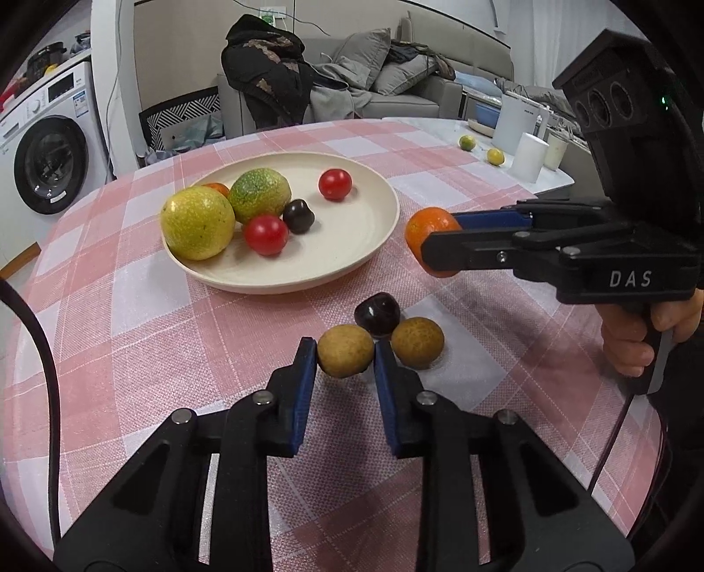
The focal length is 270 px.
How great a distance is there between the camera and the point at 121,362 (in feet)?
0.488

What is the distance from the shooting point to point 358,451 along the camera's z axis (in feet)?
0.428

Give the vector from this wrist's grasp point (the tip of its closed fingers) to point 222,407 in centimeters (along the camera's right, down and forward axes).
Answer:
(-7.6, 4.8, 1.1)

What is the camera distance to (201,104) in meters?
1.544

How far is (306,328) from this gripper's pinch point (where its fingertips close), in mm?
64

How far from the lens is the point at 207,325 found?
183 mm

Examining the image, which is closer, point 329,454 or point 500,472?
point 500,472

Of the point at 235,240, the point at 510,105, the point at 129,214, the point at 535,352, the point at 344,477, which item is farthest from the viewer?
the point at 510,105

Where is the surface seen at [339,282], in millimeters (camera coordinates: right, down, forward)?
(-5, 6, 221)

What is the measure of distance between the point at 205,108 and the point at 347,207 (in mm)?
2084

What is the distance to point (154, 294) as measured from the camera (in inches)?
7.78

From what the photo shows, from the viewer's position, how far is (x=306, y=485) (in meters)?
0.115

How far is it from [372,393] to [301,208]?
0.170 metres

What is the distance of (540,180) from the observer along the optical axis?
2.451 feet

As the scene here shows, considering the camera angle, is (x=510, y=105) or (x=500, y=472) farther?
(x=510, y=105)

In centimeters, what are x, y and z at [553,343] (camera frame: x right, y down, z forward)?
(18.3, 6.0, 18.0)

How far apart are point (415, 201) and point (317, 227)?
134 millimetres

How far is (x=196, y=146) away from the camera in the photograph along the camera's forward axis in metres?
1.489

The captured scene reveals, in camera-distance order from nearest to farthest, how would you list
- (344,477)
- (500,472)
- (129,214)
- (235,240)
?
1. (500,472)
2. (344,477)
3. (235,240)
4. (129,214)

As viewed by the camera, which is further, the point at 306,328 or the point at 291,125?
the point at 291,125

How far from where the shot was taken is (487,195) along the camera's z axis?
353mm

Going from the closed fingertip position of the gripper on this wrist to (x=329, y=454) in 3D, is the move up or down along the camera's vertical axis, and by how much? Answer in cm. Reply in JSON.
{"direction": "down", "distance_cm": 6.7}

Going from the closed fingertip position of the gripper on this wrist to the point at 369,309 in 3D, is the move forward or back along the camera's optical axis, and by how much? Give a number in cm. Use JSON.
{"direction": "forward", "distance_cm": 4.4}

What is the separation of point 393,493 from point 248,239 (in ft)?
0.702

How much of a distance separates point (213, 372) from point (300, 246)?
0.135 meters

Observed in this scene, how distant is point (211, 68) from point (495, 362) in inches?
93.15

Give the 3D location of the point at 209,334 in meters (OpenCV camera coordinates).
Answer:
(-0.100, 0.044, 0.178)
